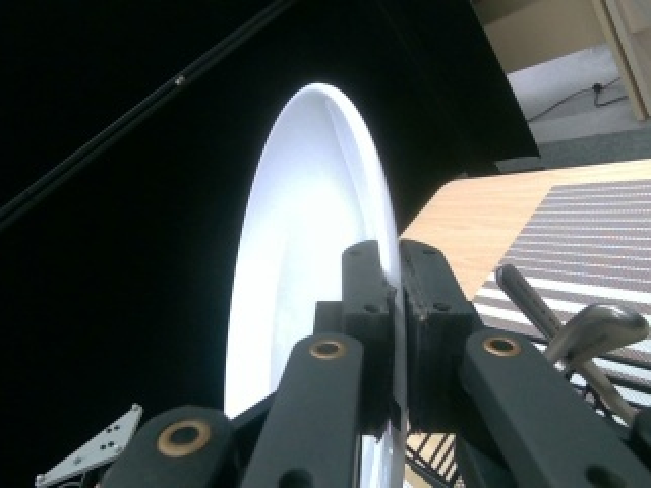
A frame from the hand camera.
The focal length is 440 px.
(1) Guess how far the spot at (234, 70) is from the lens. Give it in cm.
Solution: 131.2 cm
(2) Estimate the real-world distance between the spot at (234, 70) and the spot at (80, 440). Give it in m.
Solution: 1.089 m
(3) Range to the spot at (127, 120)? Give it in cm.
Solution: 117.1 cm
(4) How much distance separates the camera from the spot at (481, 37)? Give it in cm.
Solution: 140.2 cm
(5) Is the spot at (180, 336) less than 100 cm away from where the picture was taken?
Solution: no
